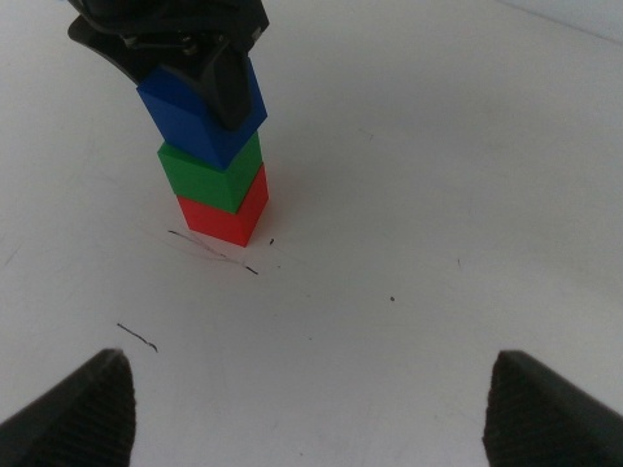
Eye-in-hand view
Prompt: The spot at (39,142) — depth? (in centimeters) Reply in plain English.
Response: Along the camera's viewing axis, the spot at (39,142) is 52.6 cm out.

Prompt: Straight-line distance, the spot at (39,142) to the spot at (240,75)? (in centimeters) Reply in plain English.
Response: The distance from the spot at (39,142) to the spot at (240,75) is 30.7 cm.

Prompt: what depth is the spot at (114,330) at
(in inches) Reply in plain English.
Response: The spot at (114,330) appears at a camera distance of 16.8 in.

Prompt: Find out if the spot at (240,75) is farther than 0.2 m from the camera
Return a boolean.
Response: True

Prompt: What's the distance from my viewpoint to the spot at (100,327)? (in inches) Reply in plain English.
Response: In this image, the depth of the spot at (100,327) is roughly 16.9 in.

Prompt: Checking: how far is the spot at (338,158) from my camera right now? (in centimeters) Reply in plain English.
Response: In camera coordinates, the spot at (338,158) has a depth of 51.1 cm.

